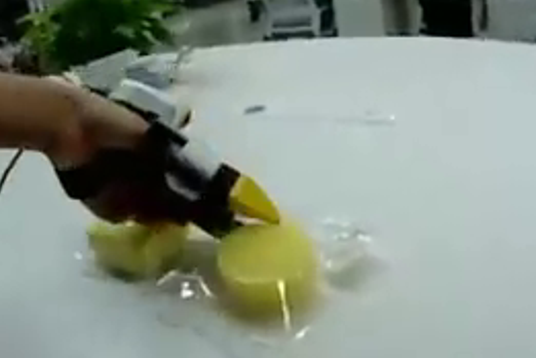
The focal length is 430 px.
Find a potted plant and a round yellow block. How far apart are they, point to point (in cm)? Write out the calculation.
Potted plant: pixel (101, 19), depth ≈ 83.9 cm
Round yellow block: pixel (265, 260), depth ≈ 33.1 cm
Gap in the image plane ≈ 60.4 cm
Depth gap = 83.9 − 33.1 = 50.8 cm
Straight-line distance = √(gap in the image plane² + depth gap²) = √(60.4² + 50.8²) = 78.9 cm
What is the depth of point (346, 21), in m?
2.974
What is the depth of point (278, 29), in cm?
327.9
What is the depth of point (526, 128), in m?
0.500
